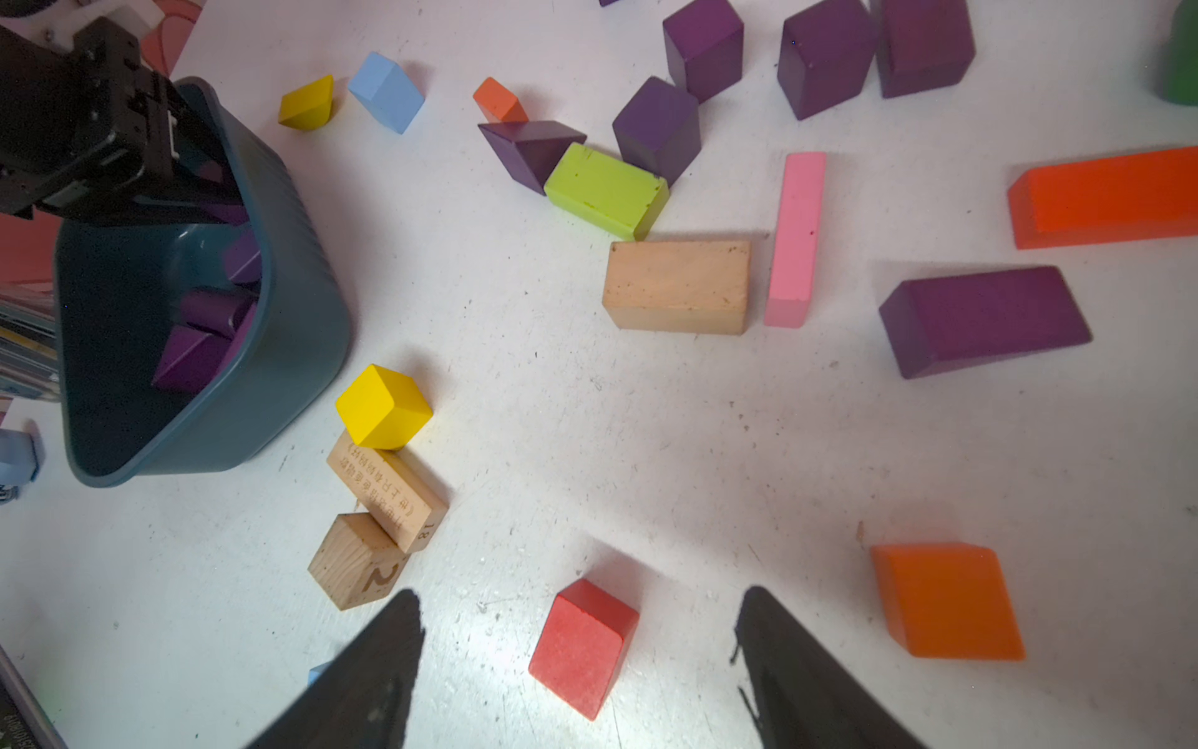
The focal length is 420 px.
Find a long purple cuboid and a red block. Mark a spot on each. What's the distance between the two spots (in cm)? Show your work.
Long purple cuboid: pixel (979, 318), depth ~ 15.1 cm
Red block: pixel (588, 630), depth ~ 16.0 cm
Difference in the image plane ~ 17.9 cm
Depth difference = 16.0 - 15.1 = 0.9 cm
Total distance = sqrt(difference in the image plane**2 + depth difference**2) = sqrt(17.9**2 + 0.9**2) = 17.9 cm
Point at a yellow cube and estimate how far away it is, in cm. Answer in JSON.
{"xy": [384, 409], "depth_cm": 21.6}
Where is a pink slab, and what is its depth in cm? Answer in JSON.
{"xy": [796, 238], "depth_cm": 16.8}
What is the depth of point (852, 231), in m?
0.19
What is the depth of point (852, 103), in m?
0.20
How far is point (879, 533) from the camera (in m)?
0.16
